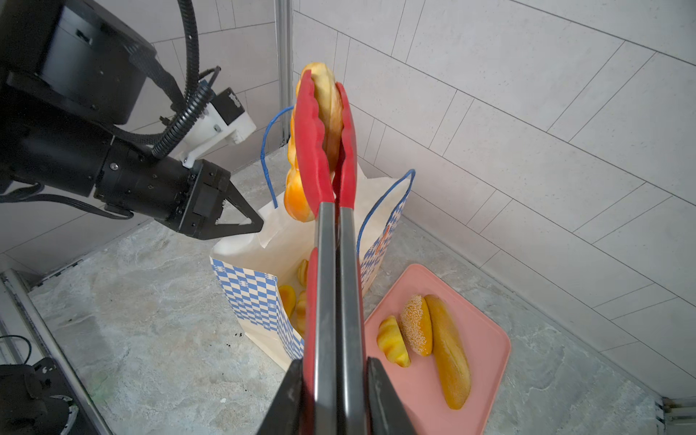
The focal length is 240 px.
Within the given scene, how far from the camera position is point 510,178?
20.18 inches

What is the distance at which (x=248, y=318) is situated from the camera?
384mm

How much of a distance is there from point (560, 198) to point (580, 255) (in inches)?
5.11

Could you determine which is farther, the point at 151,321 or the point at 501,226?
the point at 501,226

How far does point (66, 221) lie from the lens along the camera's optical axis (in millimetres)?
512

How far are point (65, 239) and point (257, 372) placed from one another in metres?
0.504

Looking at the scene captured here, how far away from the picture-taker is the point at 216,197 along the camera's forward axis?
0.230 metres

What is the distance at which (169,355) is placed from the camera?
447 millimetres

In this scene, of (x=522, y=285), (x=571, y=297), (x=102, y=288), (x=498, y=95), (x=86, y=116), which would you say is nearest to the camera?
(x=86, y=116)

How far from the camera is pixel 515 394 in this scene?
19.35 inches

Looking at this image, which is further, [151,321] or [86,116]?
[151,321]

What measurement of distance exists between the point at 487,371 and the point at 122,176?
65.3 centimetres

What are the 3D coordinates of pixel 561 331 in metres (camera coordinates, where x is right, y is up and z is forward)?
(0.546, -0.215, 0.586)

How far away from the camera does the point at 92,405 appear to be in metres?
0.393

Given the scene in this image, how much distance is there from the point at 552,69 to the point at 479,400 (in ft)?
1.827

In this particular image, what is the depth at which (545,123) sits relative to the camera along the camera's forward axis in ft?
1.410

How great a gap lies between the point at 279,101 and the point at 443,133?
513 mm

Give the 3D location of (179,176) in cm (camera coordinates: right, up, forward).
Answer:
(-14.4, 5.1, 22.6)

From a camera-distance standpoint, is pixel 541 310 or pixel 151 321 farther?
pixel 541 310

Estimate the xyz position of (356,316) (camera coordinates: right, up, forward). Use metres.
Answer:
(0.008, -0.026, 0.085)

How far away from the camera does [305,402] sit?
0.073 meters

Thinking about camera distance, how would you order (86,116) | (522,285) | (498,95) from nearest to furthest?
(86,116), (498,95), (522,285)

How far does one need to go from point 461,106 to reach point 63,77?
57.0 centimetres
